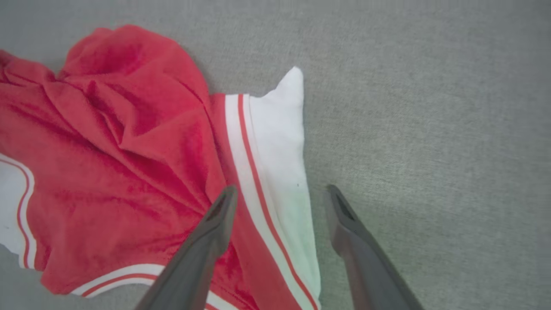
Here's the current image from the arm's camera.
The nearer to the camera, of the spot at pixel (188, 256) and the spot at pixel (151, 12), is the spot at pixel (188, 256).
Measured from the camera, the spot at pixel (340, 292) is 5.6 in away.
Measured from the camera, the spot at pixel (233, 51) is 7.5 in away.
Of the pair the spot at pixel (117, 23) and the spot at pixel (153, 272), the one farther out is the spot at pixel (117, 23).
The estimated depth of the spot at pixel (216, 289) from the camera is 5.6 in.
